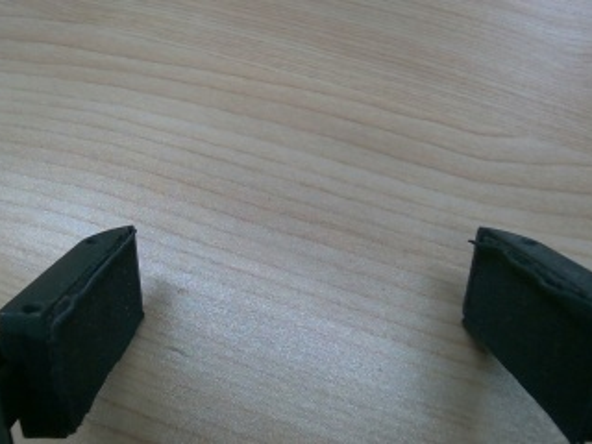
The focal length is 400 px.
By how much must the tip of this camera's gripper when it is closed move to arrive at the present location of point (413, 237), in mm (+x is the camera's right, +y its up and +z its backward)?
(32, 4, -2)

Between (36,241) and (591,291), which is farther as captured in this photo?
(36,241)

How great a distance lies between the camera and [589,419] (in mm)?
65

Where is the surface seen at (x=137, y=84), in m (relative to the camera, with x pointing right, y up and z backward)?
(-0.055, 0.048, -0.135)

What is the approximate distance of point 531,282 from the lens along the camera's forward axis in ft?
0.241

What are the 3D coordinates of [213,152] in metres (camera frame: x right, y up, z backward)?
(-0.026, 0.022, -0.124)

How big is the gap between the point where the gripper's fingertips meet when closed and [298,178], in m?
0.023

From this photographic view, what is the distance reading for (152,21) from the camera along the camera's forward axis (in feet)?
0.494

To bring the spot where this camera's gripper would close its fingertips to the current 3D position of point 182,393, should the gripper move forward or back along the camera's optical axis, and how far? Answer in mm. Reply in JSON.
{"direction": "back", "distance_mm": 21}

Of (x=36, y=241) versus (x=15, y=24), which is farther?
(x=15, y=24)

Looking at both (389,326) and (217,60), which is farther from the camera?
(217,60)

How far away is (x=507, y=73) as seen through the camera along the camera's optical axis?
14.8cm

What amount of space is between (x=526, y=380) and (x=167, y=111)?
0.120 metres

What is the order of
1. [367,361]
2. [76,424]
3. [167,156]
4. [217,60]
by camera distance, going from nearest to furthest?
[76,424] < [367,361] < [167,156] < [217,60]

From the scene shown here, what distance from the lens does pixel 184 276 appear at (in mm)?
105

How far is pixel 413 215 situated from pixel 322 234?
0.089 ft

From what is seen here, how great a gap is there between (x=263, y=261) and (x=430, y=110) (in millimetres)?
78

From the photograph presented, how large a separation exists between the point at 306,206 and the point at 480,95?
76mm

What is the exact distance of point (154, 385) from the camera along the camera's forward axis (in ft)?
0.302

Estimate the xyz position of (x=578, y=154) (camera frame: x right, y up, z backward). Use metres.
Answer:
(0.089, 0.021, -0.133)

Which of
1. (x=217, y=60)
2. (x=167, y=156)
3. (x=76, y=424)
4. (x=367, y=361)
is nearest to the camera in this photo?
(x=76, y=424)

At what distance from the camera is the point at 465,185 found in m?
0.124

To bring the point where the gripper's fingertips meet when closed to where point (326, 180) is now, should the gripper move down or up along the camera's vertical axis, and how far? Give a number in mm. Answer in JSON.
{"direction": "up", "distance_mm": 21}

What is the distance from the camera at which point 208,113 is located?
131mm

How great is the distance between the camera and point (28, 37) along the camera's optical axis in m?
0.143

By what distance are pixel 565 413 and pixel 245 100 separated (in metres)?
0.115

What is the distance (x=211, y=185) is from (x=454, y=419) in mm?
86
